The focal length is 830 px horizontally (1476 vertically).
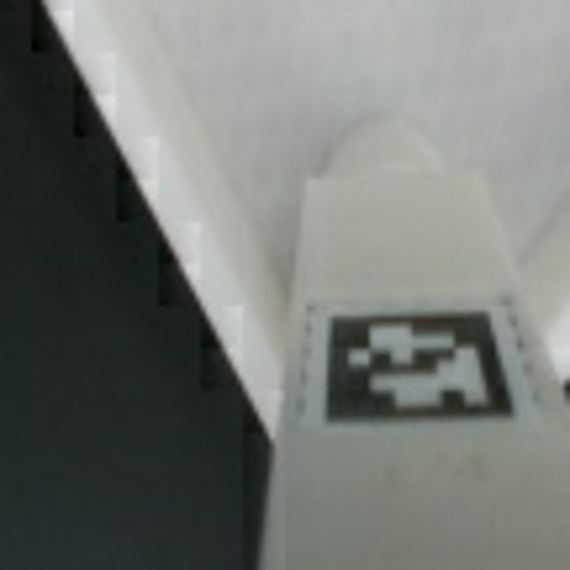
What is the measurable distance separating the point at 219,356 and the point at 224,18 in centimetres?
4.1

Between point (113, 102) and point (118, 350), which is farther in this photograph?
point (118, 350)

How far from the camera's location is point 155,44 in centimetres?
16.7

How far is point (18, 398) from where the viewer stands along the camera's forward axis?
0.19 m

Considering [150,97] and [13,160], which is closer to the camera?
[150,97]

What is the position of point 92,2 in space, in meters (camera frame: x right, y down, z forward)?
(-0.032, -0.026, 0.145)

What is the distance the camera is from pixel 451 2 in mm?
167

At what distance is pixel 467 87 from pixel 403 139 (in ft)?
0.05

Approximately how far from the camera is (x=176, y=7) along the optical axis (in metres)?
0.17

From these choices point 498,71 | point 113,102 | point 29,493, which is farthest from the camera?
point 29,493

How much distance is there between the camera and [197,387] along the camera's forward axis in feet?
0.60

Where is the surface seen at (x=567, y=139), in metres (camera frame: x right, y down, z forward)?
(0.059, -0.017, 0.170)

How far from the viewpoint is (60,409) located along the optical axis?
186 millimetres

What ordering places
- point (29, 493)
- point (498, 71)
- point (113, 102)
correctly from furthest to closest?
point (29, 493)
point (498, 71)
point (113, 102)

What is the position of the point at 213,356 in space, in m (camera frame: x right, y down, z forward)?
(-0.015, 0.009, 0.182)

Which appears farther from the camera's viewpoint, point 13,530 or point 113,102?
point 13,530

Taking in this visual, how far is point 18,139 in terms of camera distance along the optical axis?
0.18 meters

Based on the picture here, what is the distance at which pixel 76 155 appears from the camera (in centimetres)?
17.7

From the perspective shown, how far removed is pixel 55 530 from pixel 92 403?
19 mm

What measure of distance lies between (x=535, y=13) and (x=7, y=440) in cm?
12.3

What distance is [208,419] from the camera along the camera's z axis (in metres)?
0.18

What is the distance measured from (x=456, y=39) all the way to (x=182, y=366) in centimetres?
7.0
